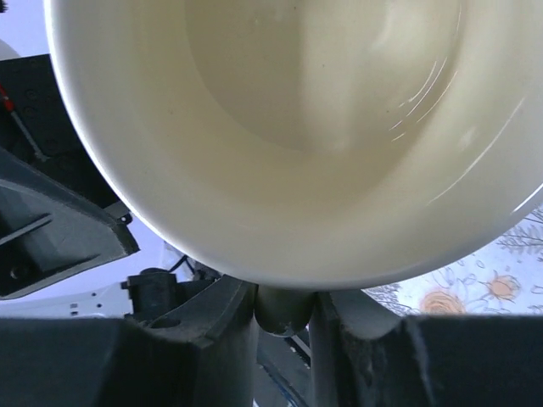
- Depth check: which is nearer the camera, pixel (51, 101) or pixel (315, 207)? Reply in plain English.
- Pixel (315, 207) is nearer.
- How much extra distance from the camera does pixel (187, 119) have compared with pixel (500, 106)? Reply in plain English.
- 2.7 cm farther.
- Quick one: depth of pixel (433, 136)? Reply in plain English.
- 9.3 cm or so.
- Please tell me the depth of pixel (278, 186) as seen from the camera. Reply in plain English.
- It's about 10.5 cm away.
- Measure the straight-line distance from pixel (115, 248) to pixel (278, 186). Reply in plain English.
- approx 6.6 cm
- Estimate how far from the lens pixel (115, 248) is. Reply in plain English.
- 13.2 cm, roughly.
